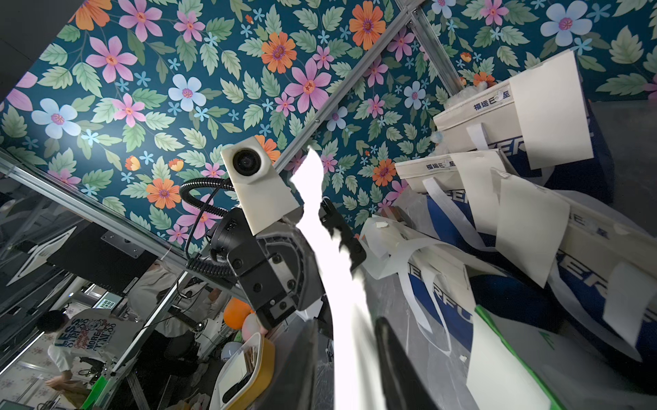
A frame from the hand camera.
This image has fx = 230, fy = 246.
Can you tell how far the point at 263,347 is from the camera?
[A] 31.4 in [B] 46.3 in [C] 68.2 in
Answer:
A
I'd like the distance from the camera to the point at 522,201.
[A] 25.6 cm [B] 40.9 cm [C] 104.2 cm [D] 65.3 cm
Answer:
A
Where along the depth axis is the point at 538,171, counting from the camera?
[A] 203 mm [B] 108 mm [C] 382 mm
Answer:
C
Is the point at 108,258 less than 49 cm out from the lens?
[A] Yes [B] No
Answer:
B
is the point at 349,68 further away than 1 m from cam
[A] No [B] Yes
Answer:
A
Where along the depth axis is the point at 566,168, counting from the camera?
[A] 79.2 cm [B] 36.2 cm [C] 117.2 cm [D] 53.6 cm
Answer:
B
